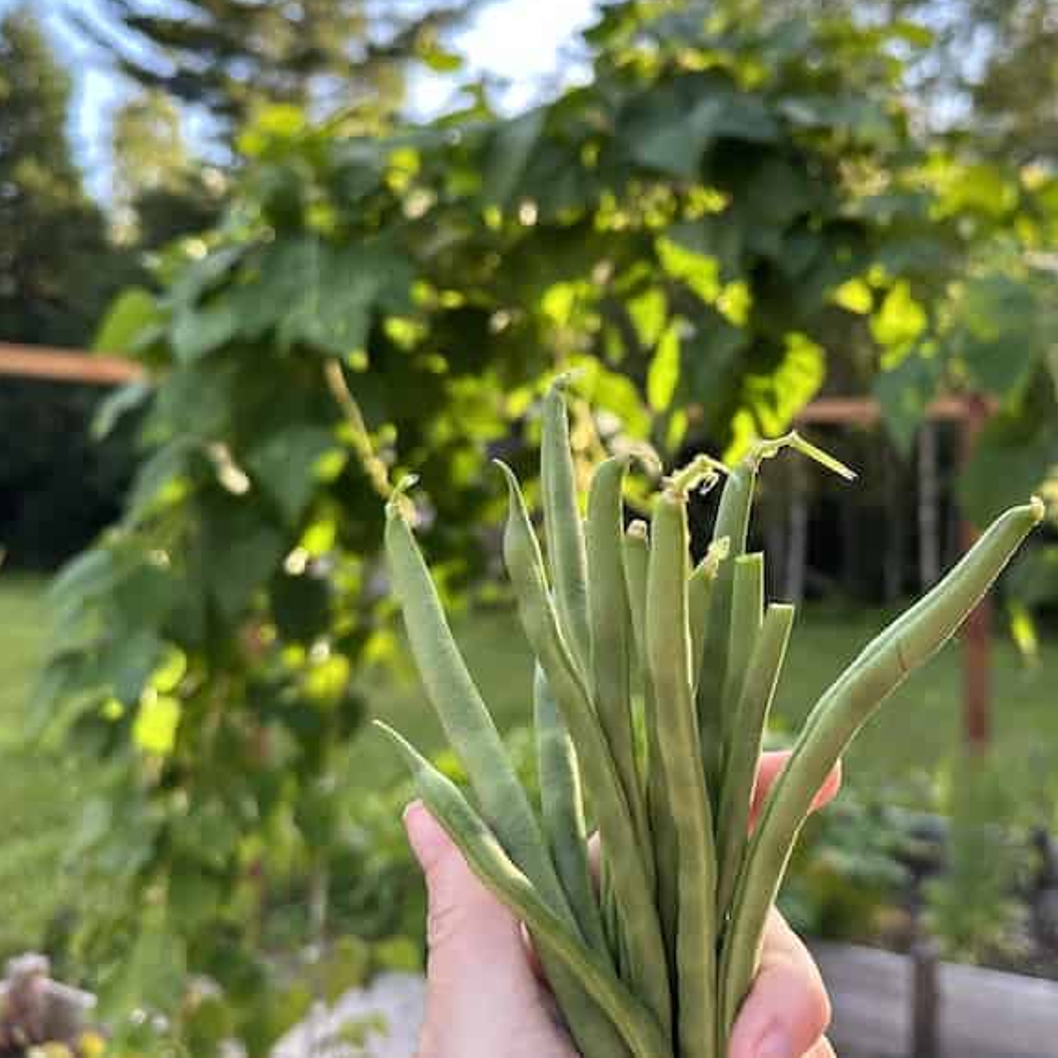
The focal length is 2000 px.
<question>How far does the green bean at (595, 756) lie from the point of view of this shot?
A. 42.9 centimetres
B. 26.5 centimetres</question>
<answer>A.</answer>
